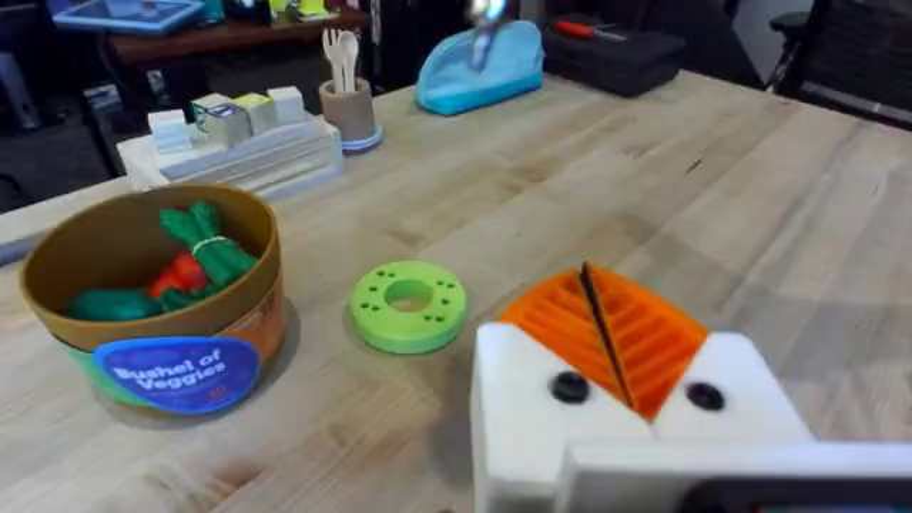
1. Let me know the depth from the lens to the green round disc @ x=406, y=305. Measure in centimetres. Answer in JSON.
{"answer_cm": 40.7}
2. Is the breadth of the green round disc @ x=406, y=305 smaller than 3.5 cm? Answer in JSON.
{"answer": false}
